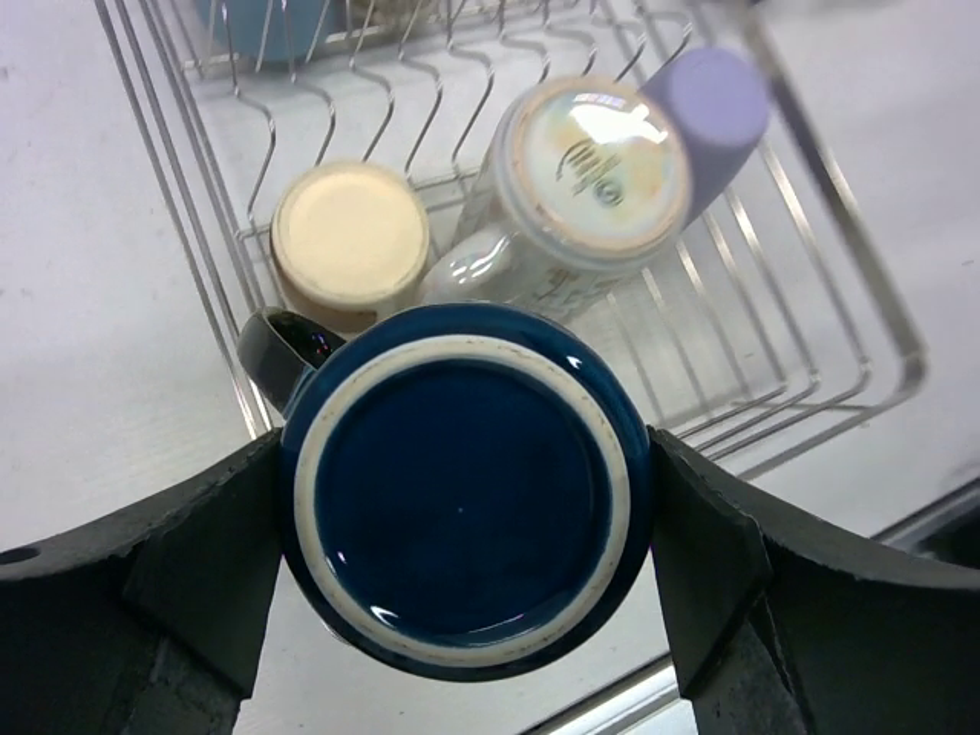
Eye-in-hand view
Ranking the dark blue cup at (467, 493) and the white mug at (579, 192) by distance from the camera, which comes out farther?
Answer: the white mug
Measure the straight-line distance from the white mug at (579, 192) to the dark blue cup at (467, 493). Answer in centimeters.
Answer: roughly 15.4 cm
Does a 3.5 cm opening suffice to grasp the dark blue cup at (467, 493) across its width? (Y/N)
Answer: N
